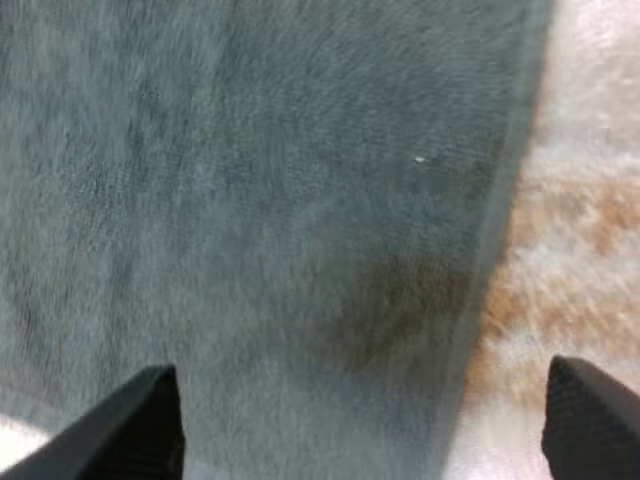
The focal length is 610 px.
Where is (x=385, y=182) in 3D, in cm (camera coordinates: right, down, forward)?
(2.2, -2.5, 23.0)

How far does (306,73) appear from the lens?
0.238 meters

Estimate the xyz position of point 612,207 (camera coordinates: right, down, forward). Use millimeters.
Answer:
(98, -14, 210)

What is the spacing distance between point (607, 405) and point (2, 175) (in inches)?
10.71

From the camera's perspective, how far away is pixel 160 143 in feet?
0.836

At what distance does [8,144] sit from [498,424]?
239mm

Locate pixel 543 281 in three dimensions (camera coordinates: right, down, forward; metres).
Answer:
(0.077, 0.011, 0.217)

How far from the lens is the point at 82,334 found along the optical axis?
0.878ft

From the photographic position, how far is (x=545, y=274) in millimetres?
217

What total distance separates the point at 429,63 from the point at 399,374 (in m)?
0.117

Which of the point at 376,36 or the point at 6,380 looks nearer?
the point at 376,36

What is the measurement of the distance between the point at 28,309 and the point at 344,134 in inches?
6.39

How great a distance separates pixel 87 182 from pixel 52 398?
9.7 centimetres

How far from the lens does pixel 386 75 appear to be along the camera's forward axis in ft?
0.753

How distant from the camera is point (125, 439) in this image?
0.082m

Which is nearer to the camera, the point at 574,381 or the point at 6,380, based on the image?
the point at 574,381

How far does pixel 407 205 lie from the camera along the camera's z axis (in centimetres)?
22.8

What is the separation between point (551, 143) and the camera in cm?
21.5

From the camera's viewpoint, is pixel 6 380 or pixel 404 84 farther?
pixel 6 380

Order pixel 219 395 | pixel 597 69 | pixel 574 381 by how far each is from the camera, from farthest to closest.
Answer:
pixel 219 395
pixel 597 69
pixel 574 381

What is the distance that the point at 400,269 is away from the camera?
0.230 metres

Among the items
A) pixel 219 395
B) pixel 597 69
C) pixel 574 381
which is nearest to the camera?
pixel 574 381

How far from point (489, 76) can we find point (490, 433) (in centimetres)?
12.9
